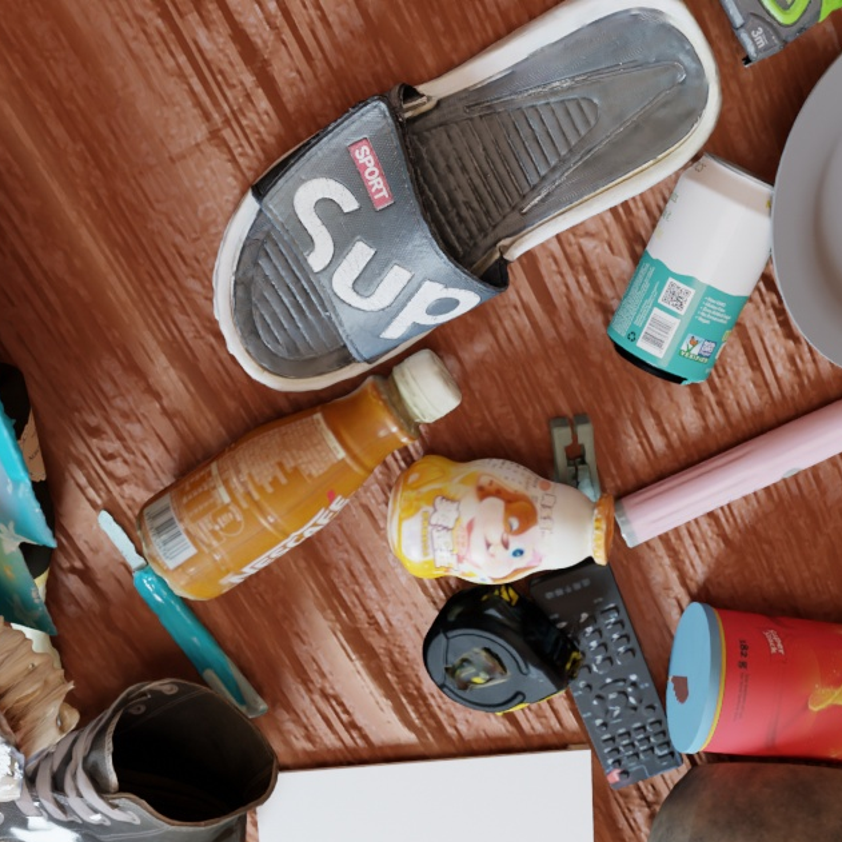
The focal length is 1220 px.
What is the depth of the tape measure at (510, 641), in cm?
65.0
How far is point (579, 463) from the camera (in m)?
0.63
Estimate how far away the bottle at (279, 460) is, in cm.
59.7
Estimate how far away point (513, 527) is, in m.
0.58
